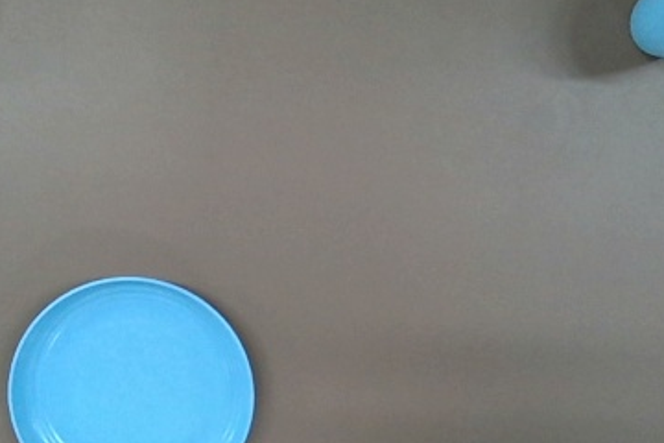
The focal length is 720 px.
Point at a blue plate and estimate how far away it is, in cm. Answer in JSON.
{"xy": [130, 373], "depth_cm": 59.7}
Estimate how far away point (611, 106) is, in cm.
57.6
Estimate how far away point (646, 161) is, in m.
0.583
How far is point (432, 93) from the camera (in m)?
0.570
